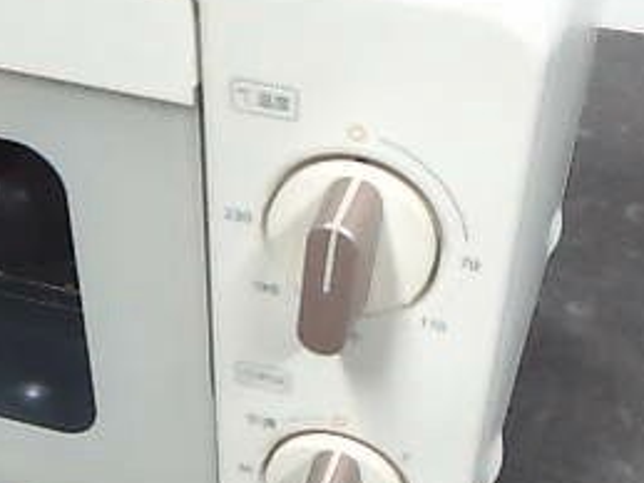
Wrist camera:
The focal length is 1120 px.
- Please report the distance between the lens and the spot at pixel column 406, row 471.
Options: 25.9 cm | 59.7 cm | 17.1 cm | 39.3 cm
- 25.9 cm
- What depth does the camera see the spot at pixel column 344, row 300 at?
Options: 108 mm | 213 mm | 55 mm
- 213 mm
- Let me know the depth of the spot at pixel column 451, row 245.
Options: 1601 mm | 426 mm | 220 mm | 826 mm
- 220 mm
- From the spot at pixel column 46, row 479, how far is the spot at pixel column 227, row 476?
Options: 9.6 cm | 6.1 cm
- 6.1 cm
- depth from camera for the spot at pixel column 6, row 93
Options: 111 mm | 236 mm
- 236 mm
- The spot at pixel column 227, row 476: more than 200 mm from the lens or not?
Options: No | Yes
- Yes
